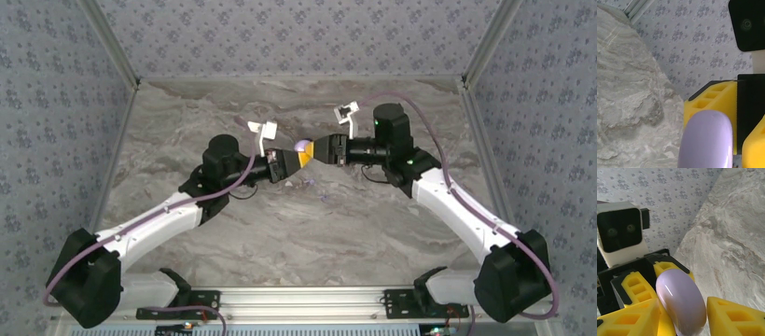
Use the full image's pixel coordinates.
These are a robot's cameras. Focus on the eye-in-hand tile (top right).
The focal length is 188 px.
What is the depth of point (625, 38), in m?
0.596
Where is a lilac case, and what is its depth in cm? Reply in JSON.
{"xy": [705, 160], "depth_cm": 6.2}
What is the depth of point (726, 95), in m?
0.127
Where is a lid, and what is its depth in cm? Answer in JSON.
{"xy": [706, 131], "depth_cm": 6.7}
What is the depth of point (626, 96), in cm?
46.2
